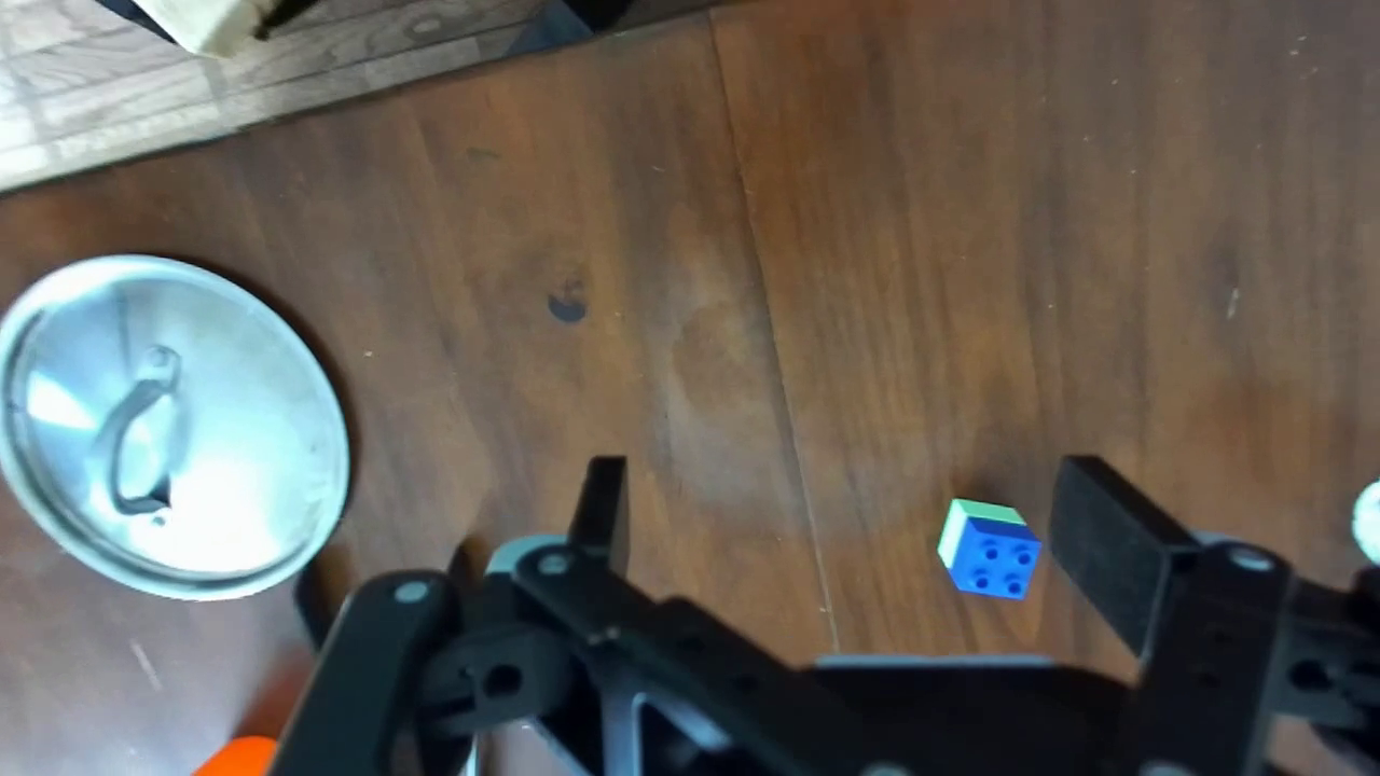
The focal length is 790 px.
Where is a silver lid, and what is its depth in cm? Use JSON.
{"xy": [238, 431], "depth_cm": 42.3}
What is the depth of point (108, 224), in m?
0.400
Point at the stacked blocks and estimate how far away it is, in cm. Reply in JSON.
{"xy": [995, 560], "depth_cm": 37.7}
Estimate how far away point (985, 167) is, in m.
0.366
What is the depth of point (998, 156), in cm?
36.5
